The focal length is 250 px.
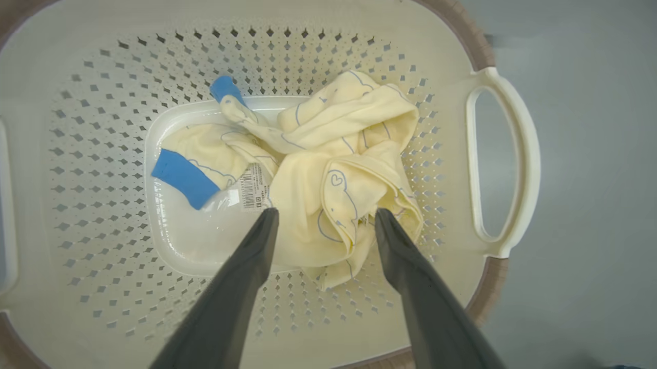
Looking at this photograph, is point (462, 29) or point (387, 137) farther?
point (387, 137)

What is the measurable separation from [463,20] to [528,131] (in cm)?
6.4

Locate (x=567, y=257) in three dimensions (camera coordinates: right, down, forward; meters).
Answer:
(0.366, 0.123, 0.373)

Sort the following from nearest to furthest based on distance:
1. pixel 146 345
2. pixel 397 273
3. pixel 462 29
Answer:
pixel 397 273 → pixel 462 29 → pixel 146 345

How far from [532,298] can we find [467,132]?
0.366 m

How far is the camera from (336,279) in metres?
0.210

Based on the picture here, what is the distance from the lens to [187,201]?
0.842 feet

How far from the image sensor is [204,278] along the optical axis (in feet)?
0.839

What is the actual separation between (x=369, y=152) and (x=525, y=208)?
101mm

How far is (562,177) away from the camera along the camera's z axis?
37.0 cm

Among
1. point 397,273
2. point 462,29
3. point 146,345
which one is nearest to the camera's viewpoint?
point 397,273

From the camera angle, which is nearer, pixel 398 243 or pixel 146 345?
pixel 398 243

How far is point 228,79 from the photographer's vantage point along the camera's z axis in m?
0.213

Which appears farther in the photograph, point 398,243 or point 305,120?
point 305,120

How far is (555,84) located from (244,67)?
0.447 meters

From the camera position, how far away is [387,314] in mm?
176

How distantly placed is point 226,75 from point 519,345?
51.9 centimetres

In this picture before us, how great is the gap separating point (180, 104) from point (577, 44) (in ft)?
1.896

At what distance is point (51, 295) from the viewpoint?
171mm

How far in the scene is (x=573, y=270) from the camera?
1.232ft

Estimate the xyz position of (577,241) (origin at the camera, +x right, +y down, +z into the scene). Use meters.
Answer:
(0.387, 0.099, 0.377)

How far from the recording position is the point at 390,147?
0.627 feet

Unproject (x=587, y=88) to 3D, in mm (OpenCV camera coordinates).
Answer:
(418, -145, 386)
